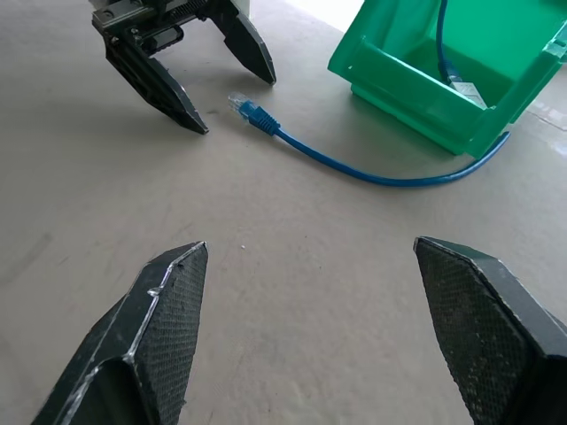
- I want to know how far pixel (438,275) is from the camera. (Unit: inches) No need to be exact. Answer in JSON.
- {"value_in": 4}
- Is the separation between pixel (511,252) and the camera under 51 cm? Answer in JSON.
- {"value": true}
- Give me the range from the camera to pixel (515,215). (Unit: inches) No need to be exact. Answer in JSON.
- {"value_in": 9}
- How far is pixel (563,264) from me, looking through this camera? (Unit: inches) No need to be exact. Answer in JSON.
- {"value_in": 8}
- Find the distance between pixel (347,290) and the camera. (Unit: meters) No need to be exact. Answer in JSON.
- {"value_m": 0.18}
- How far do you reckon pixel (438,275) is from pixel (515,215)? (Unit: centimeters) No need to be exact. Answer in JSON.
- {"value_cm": 18}
